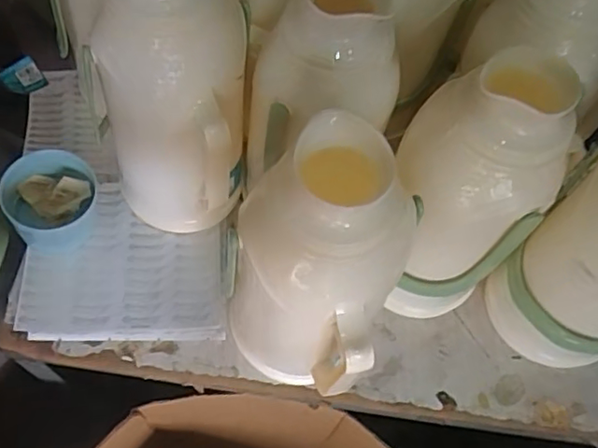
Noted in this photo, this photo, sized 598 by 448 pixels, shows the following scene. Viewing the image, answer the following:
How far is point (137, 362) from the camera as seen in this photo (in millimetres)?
683

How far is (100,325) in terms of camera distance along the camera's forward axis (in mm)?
678

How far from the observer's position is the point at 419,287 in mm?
647

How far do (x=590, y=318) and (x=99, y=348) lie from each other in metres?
0.532

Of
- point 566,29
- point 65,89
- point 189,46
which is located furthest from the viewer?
point 65,89

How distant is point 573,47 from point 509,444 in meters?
0.862

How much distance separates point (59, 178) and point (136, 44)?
0.275 meters

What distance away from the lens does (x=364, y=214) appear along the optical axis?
41.3 cm

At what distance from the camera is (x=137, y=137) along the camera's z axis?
63.0 centimetres

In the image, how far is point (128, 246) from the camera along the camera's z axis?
0.722 meters

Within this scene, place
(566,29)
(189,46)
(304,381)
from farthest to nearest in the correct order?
(304,381) > (566,29) > (189,46)

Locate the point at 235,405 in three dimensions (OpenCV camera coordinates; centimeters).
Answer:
(-9.8, 27.9, 90.8)

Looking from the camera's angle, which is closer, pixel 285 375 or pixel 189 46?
pixel 189 46

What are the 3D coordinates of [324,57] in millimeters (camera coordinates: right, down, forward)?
(22, -146, 515)

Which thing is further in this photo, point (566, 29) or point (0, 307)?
point (0, 307)

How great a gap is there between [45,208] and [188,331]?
0.237m

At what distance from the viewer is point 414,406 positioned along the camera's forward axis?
2.276ft

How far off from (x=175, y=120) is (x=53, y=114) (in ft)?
1.216

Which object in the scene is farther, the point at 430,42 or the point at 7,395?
the point at 7,395

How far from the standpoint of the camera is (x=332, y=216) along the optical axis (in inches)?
16.42

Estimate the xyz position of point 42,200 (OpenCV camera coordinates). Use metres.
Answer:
(-0.319, -0.030, 0.712)

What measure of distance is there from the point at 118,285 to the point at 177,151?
187 millimetres

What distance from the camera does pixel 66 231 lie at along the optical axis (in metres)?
0.651
